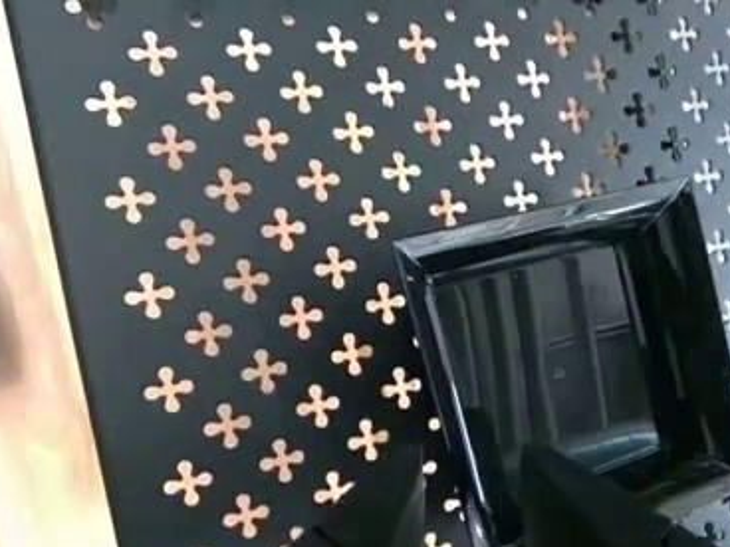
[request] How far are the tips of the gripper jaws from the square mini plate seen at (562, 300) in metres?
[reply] 0.035 m.
